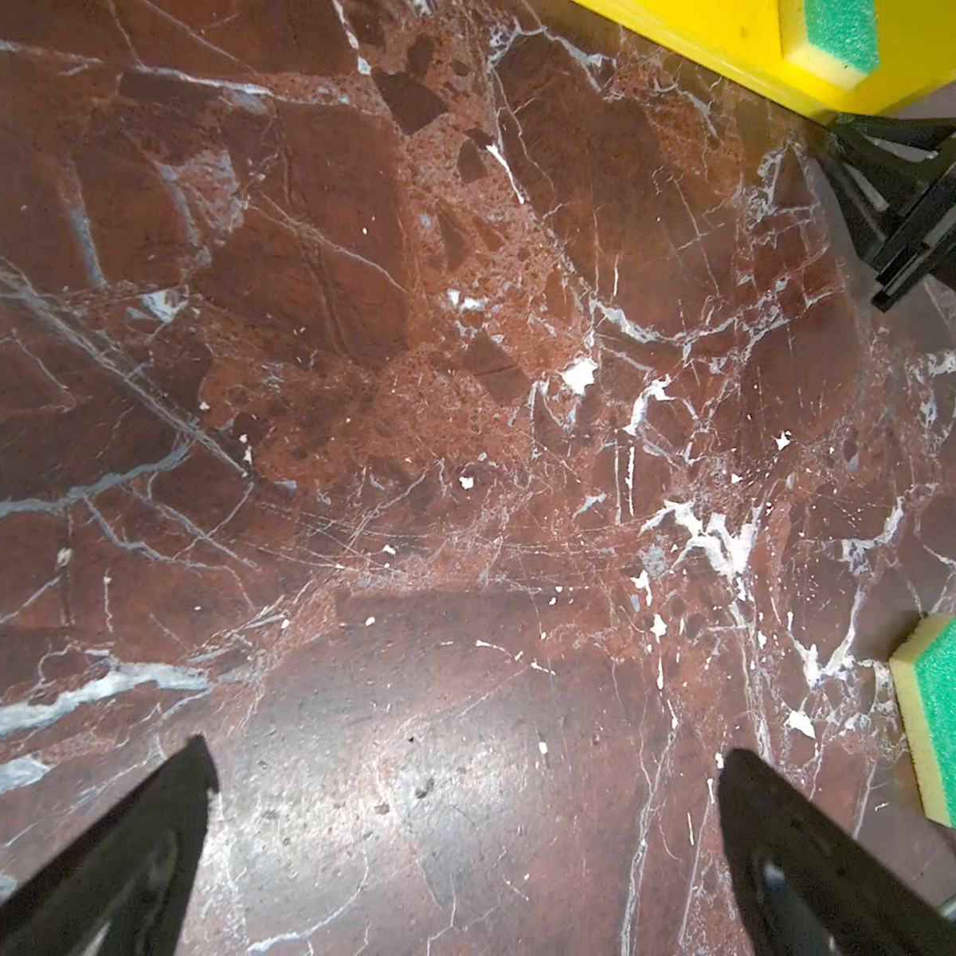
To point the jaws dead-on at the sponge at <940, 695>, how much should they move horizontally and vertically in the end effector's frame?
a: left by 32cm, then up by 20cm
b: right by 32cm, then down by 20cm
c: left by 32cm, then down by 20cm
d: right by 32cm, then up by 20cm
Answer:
b: right by 32cm, then down by 20cm
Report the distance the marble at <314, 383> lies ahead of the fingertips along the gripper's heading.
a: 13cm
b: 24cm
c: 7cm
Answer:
a: 13cm
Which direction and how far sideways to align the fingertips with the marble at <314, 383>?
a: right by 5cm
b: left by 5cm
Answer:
b: left by 5cm
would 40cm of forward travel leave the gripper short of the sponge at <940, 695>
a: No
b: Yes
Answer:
a: No
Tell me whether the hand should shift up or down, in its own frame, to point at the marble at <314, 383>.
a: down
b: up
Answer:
b: up
